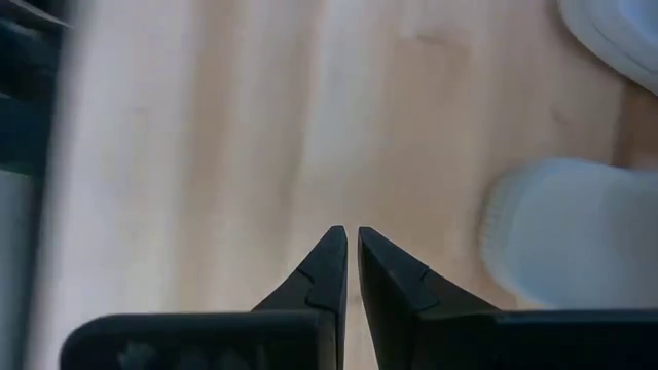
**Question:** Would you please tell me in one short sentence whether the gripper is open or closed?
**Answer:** The gripper looks closed or very nearly closed, with only a narrow gap between its fingertips.

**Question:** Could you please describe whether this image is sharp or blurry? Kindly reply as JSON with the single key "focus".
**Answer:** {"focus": "blurry"}

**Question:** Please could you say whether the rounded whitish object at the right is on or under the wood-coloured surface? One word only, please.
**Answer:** On

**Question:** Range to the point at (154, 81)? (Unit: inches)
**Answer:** 7.8 in

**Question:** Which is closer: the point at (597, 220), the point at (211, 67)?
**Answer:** the point at (597, 220)

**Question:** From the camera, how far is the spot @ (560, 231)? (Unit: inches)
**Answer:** 6.7 in

